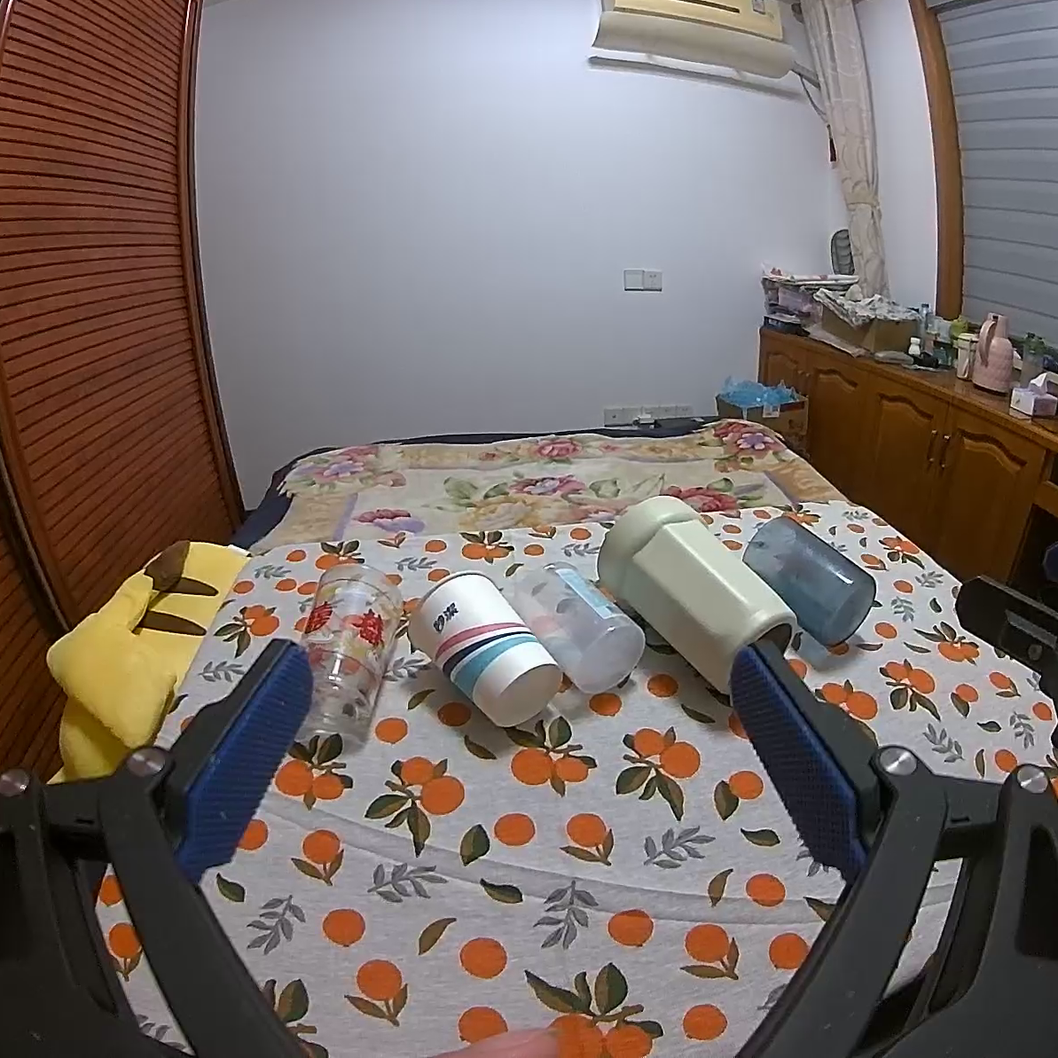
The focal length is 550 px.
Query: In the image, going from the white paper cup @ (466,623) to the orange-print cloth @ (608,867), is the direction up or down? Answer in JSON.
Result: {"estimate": "down"}
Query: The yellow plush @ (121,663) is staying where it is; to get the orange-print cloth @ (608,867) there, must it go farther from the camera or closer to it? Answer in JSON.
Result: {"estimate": "farther"}
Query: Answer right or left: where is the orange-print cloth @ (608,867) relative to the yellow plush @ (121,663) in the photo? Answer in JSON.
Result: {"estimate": "right"}
